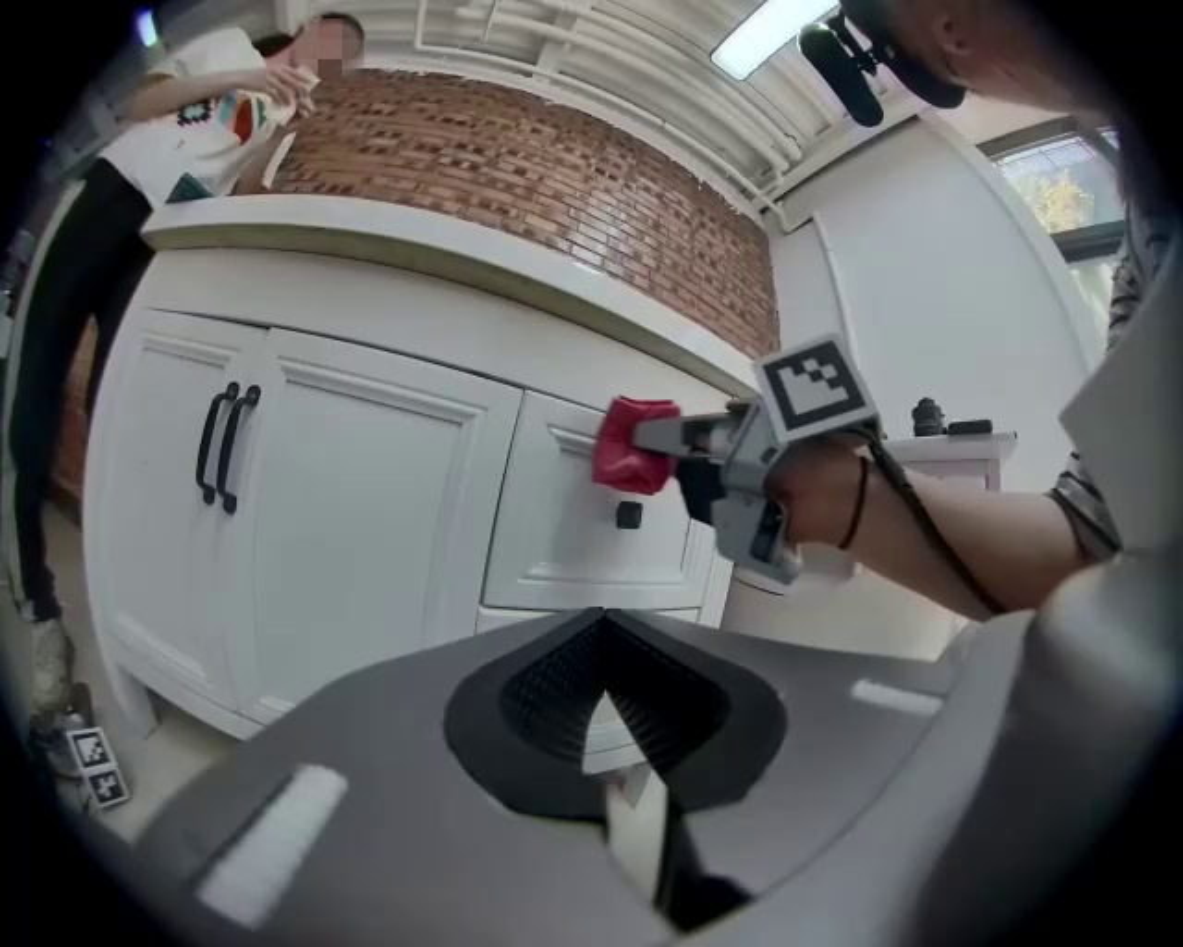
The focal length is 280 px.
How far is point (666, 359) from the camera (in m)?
0.340
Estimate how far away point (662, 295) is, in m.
0.917
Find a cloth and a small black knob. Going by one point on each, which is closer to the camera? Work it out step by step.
Cloth: at (627, 452), depth ≈ 26.0 cm
Small black knob: at (629, 518), depth ≈ 30.5 cm
Depths: 26.0 < 30.5
Closer to the camera: cloth
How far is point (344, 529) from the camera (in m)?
0.205
